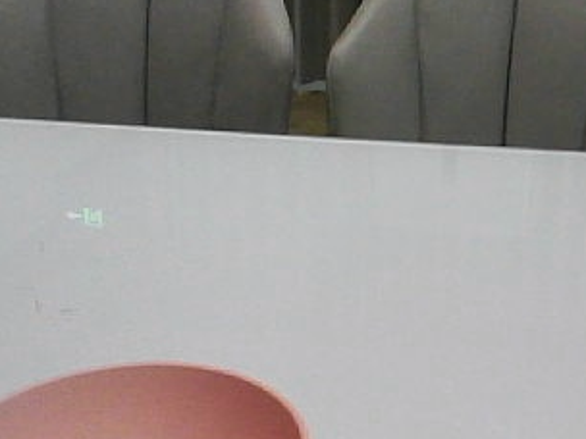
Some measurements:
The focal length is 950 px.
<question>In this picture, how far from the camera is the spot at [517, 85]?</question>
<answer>1.303 m</answer>
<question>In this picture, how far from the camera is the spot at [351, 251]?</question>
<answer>0.666 m</answer>
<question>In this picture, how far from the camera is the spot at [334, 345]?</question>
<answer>0.539 m</answer>
